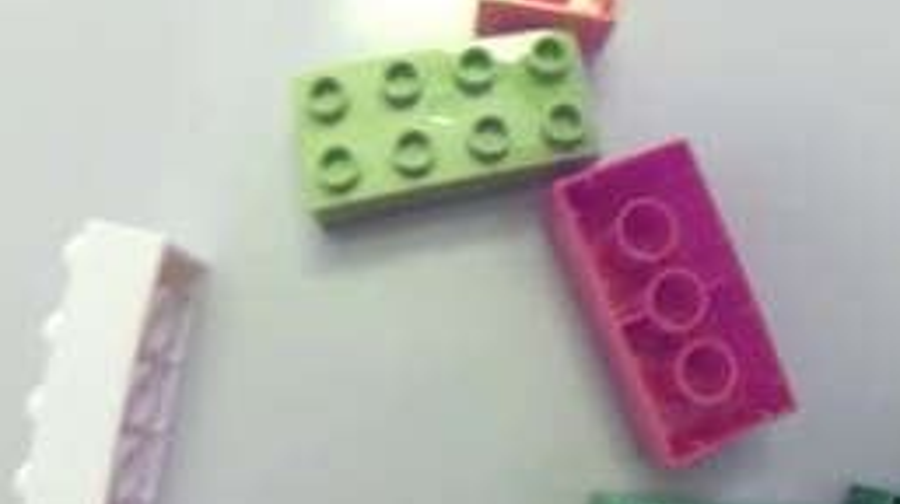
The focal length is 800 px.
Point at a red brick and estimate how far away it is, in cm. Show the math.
Location: (674, 299)
Endpoints: (608, 163), (727, 444)
Span in pixels = sqrt((727 - 608)^2 + (444 - 163)^2) = 305 px
Actual span ≈ 6.4 cm
Distance from the camera = focal length * actual span / span in pixels = 800 * 6.4 / 305 = 16.8 cm
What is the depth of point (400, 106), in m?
0.157
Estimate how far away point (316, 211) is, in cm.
15.6
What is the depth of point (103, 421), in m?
0.134
